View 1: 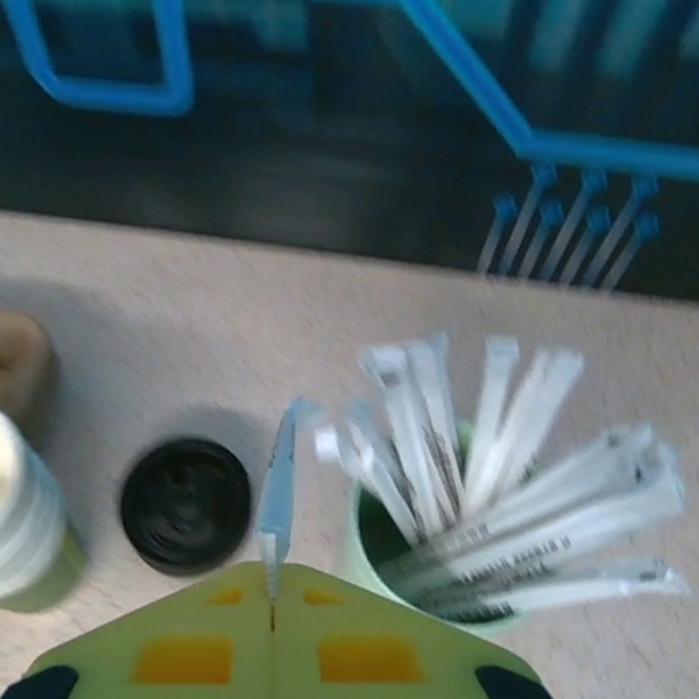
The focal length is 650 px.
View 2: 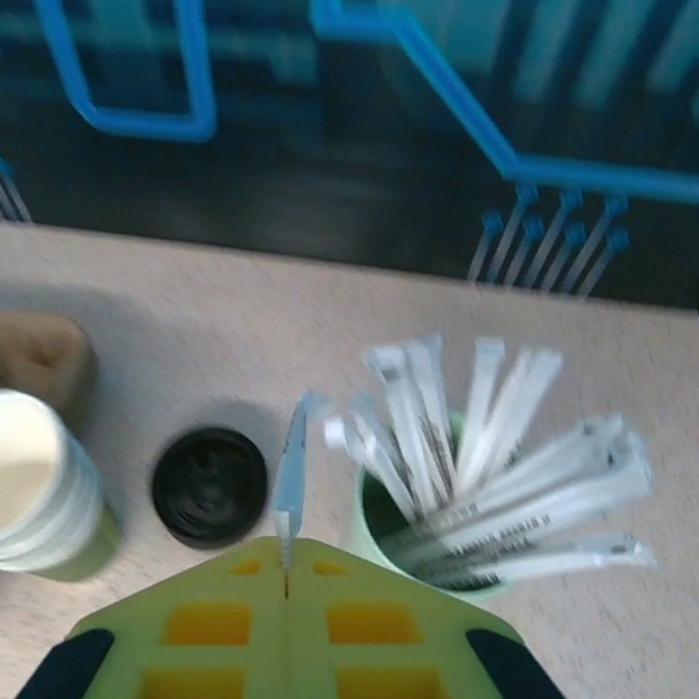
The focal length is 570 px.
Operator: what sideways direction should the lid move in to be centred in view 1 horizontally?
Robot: right
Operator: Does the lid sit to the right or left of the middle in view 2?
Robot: left
